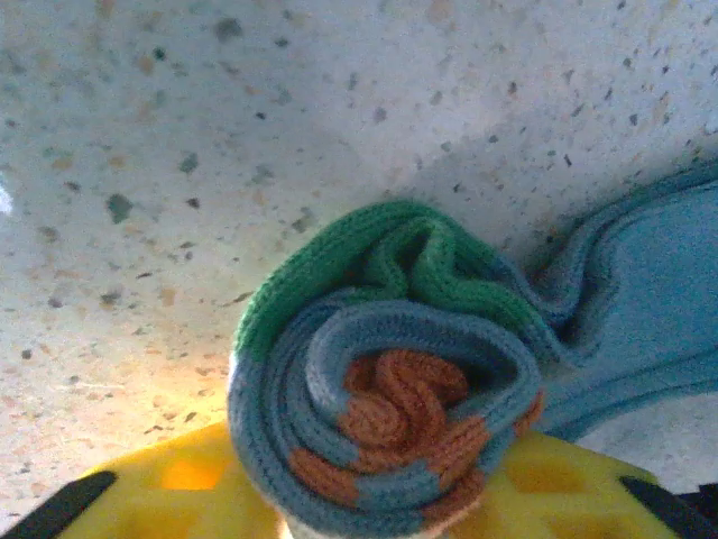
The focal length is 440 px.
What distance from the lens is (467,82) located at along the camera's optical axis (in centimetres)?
6.9

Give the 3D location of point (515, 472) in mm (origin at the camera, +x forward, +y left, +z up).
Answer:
(68, -25, -32)

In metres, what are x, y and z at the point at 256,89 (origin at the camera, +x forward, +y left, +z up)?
(0.059, 0.014, 0.025)

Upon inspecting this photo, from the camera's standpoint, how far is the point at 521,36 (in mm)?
68

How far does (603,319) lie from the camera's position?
84 millimetres

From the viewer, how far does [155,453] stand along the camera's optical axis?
70 mm

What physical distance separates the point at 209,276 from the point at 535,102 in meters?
0.06

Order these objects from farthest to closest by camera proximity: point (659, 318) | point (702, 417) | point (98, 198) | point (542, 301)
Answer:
point (702, 417) → point (659, 318) → point (542, 301) → point (98, 198)

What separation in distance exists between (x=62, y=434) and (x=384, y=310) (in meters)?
0.06

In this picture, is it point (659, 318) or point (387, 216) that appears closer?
point (387, 216)

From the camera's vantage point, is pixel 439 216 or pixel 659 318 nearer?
pixel 439 216

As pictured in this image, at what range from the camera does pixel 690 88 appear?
0.277 ft

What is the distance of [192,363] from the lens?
0.265 feet

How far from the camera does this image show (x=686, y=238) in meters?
0.10

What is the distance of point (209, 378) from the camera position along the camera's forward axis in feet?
0.28

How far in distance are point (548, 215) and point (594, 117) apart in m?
0.02

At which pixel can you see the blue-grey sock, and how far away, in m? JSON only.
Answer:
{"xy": [387, 371], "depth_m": 0.067}

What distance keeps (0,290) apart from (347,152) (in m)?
0.06
